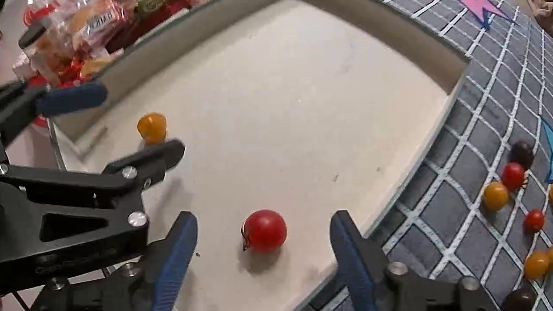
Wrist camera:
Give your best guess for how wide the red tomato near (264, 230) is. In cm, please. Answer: 2.4 cm.
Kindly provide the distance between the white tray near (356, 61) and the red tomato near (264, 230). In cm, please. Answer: 16.2 cm.
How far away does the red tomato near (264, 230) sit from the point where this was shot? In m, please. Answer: 0.129 m.
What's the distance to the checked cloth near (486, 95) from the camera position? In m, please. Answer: 0.193 m.
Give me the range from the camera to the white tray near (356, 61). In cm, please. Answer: 21.0 cm.
